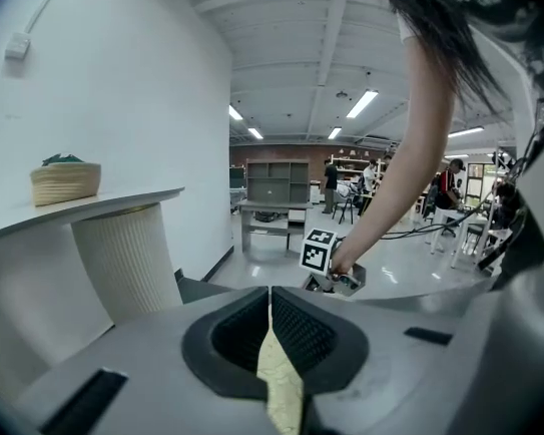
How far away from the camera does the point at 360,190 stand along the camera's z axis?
3824 mm

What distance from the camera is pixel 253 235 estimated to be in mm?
2781

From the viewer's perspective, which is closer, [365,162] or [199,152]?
[199,152]

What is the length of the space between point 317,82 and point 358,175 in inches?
149.00

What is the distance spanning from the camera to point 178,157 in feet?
3.191

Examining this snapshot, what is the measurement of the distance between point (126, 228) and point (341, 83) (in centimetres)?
335.3

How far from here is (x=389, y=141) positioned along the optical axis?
168.90 inches

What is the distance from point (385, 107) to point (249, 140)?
402.9 cm

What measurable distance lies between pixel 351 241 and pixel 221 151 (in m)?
1.747

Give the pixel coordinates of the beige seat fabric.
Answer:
(283, 387)

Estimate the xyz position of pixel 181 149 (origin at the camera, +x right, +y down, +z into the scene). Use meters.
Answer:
(-0.696, -0.522, 0.992)

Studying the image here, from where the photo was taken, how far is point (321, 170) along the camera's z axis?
4.967m

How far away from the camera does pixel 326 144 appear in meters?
4.760

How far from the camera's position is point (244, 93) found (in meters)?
2.574

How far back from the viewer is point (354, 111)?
2413mm

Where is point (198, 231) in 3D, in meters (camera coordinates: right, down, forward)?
(-0.684, 0.132, 1.326)

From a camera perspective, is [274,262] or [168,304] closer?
[168,304]

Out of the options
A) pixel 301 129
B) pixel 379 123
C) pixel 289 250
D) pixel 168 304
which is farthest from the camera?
pixel 301 129
